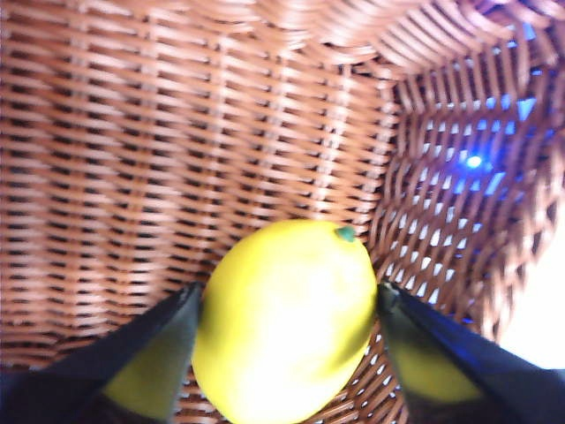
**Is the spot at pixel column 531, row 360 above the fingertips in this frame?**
No.

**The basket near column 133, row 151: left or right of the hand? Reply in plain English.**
Aligning the TCP with the basket near column 133, row 151 requires a shift to the left.

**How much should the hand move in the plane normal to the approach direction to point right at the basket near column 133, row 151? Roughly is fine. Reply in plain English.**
The alignment correction needed for the basket near column 133, row 151 in the gripper's frame is 0.05 m left and 0.04 m up.

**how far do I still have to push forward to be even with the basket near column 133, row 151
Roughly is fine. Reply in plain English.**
For the fingertips to be even with the basket near column 133, row 151, the arm must advance 0.03 m.

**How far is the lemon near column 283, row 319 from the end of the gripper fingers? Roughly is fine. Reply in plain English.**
The lemon near column 283, row 319 is located 0.01 m from the end effector's fingertips.

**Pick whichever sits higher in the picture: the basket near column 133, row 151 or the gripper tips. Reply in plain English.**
In the picture, the basket near column 133, row 151 appears higher than the gripper tips.

